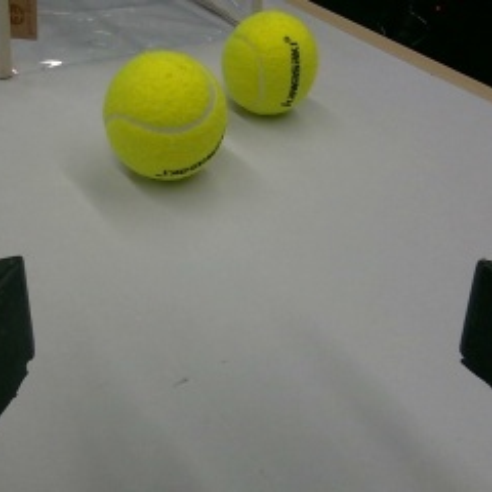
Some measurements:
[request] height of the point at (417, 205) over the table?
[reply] Relative to the table, the height of the point at (417, 205) is 0.0 cm.
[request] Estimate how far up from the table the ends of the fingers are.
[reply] To bring its tips level with the table, the hand must descend 7.5 cm.
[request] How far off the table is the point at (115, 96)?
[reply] The point at (115, 96) is 4.9 cm above the table.
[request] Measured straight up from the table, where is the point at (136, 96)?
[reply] The point at (136, 96) is 5.4 cm above the table.
